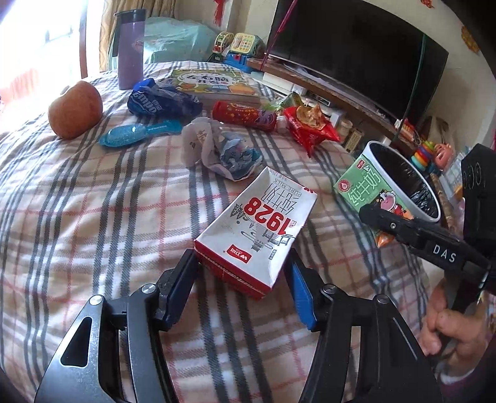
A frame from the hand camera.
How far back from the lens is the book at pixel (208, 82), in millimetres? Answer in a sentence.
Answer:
The depth of the book at pixel (208, 82) is 305 mm.
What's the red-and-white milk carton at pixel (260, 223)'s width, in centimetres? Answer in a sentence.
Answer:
The breadth of the red-and-white milk carton at pixel (260, 223) is about 4.4 cm.
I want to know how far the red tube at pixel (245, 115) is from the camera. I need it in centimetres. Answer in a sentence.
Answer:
The red tube at pixel (245, 115) appears at a camera distance of 24.6 cm.
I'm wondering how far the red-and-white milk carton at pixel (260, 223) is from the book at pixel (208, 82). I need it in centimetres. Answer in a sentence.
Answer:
The book at pixel (208, 82) and the red-and-white milk carton at pixel (260, 223) are 31.4 cm apart.
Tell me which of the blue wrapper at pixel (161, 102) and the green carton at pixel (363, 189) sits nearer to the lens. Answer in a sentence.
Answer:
Comparing how far the blue wrapper at pixel (161, 102) and the green carton at pixel (363, 189) are from the camera, the nearer is the green carton.
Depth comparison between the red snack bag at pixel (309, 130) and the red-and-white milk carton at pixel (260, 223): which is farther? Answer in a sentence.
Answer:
Of the red snack bag at pixel (309, 130) and the red-and-white milk carton at pixel (260, 223), the camera is farther from the red snack bag.
